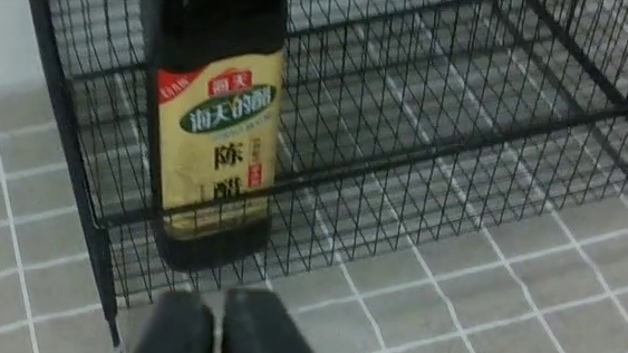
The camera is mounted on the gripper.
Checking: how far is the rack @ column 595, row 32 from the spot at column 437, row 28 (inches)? 4.5 in.
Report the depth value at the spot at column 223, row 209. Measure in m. 0.533 m.
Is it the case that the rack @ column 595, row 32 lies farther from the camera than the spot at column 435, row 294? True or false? True.
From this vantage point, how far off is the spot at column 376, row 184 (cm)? 67.5 cm.
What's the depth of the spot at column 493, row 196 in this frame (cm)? 67.6 cm.
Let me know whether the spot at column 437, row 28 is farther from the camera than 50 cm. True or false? True.
